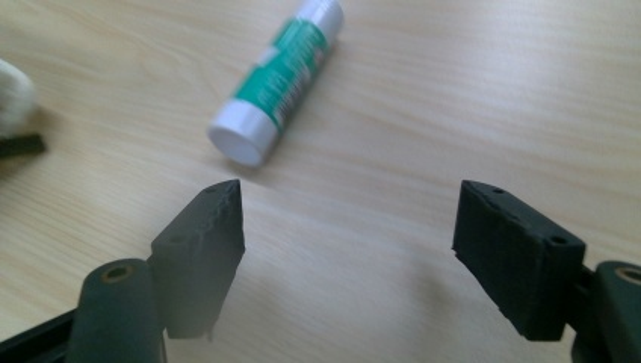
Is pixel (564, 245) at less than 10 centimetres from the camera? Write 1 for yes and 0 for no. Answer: 1
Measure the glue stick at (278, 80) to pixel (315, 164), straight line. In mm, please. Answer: 39 millimetres
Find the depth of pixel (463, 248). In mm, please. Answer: 92 millimetres
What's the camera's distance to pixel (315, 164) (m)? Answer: 0.147 metres
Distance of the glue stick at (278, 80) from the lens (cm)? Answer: 14.2 centimetres
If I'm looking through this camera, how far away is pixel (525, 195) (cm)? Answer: 13.8 centimetres
